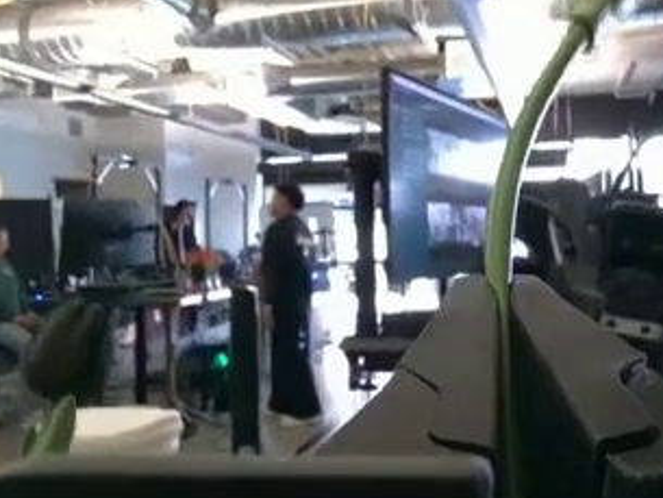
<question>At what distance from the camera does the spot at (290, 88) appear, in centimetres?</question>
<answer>558.0 centimetres</answer>
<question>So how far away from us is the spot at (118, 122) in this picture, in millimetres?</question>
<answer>5761 millimetres</answer>
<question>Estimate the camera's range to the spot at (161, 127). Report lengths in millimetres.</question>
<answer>5705 millimetres</answer>
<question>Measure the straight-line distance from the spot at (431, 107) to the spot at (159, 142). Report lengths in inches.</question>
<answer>176.2 inches</answer>
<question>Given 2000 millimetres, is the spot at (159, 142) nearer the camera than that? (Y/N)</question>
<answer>N</answer>
